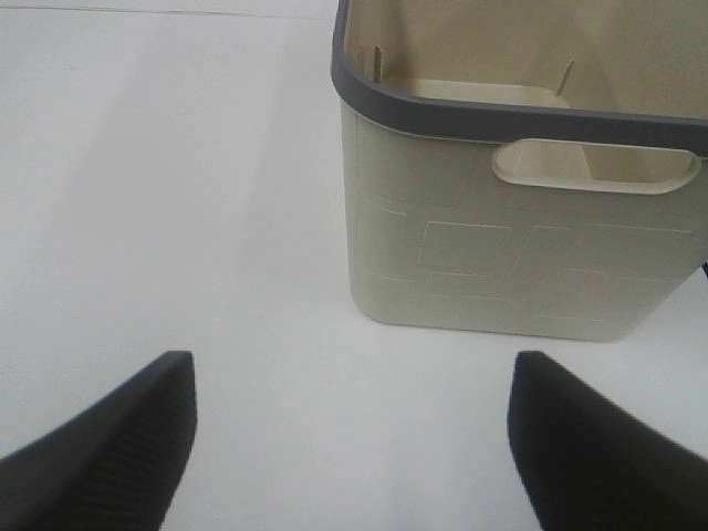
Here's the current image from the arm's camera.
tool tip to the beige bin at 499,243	8.3 in
